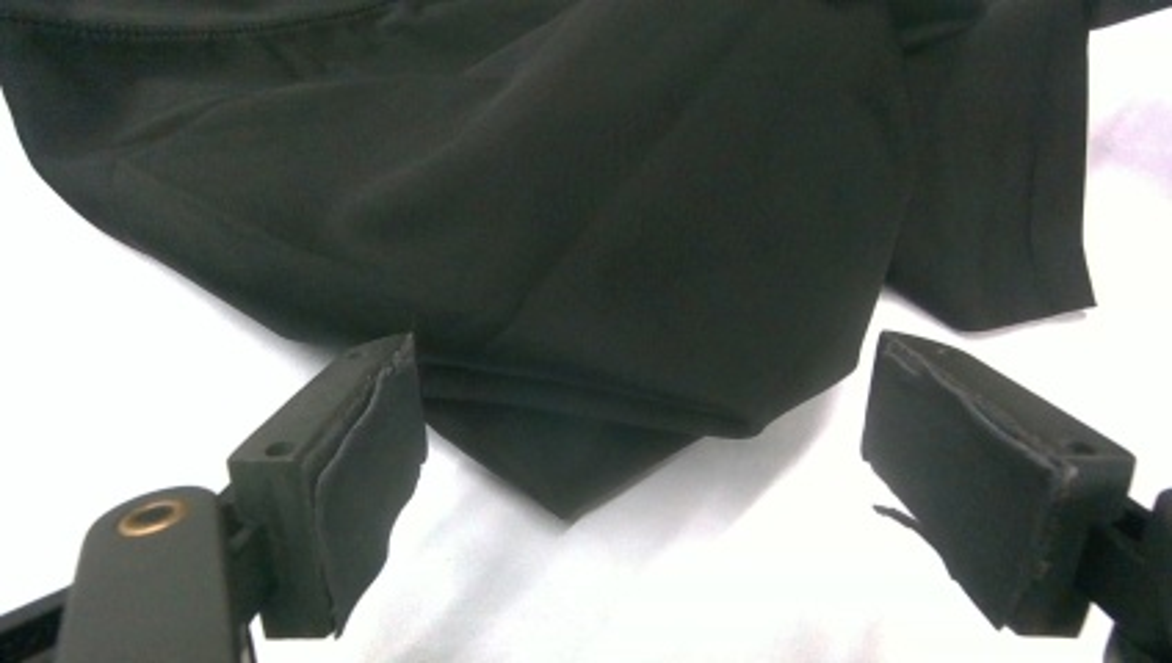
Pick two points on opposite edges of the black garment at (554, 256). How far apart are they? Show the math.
Actual size ≈ 26.4 cm
Edges: (156, 256), (1079, 256)
Size in pixels = 1079 − 156 = 923 px
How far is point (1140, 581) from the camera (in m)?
0.06
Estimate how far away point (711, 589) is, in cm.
12.3
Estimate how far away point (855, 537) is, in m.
0.13
